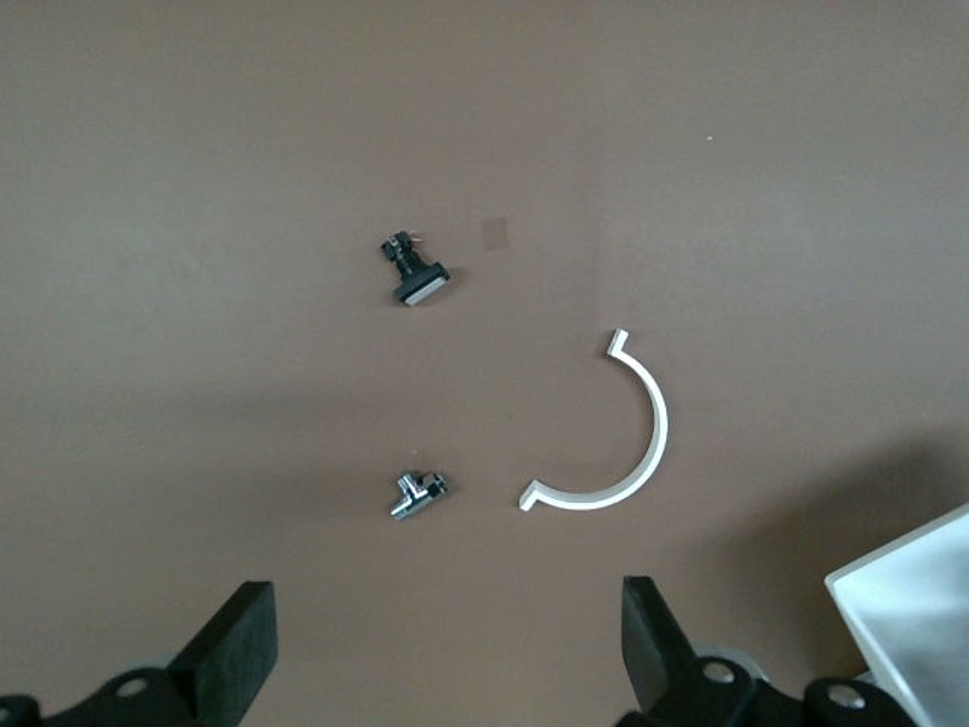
Q: Is the target, the white curved strip, left or right of where the fingers are?
A. left
B. right
A: B.
Q: The white curved strip: how far in front of the fingers, along the direction the hand points?
A. 15.2 inches
B. 55.3 inches
C. 29.0 inches
D. 8.0 inches
A: A.
